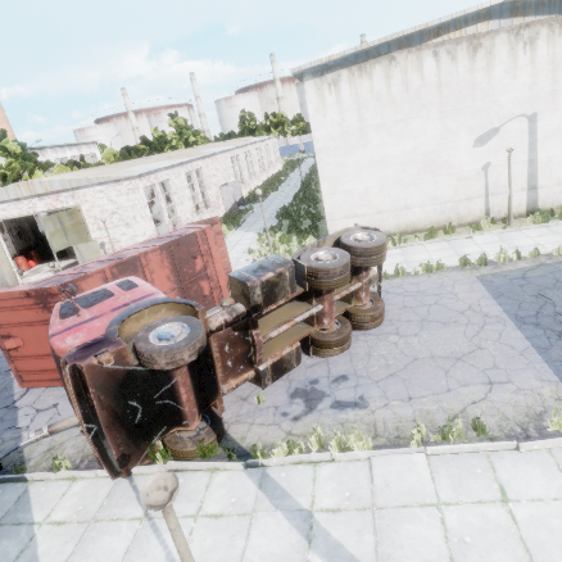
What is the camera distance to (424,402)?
8.54 m

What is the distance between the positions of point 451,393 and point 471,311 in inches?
152

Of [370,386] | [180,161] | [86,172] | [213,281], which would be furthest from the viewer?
[180,161]

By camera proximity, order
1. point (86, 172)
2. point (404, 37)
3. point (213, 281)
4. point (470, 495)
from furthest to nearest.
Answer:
point (86, 172) > point (404, 37) > point (213, 281) > point (470, 495)

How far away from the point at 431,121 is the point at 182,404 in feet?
51.6

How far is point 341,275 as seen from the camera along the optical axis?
9.93 m

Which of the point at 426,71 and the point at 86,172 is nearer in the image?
the point at 426,71

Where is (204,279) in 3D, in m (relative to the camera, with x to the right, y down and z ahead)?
(-2.68, -0.08, 14.79)

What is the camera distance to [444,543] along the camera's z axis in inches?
228

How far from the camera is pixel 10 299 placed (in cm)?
1160

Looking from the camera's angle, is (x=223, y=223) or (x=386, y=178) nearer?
(x=386, y=178)

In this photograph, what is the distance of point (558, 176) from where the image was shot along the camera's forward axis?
1758 cm

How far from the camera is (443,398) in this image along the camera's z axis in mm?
8522

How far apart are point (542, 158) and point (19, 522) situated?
21322 mm

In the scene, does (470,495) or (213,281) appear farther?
(213,281)

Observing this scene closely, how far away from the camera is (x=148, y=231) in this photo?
74.9ft

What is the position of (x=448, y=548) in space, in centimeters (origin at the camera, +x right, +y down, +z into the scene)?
(236, 375, 570)

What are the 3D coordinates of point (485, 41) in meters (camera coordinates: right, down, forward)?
(8.36, -9.76, 16.16)

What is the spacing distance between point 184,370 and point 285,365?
3140 millimetres

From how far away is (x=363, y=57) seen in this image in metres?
17.0

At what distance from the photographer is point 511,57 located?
16.2 m

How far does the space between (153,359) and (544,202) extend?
18.5 m

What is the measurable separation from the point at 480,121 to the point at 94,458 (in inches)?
728
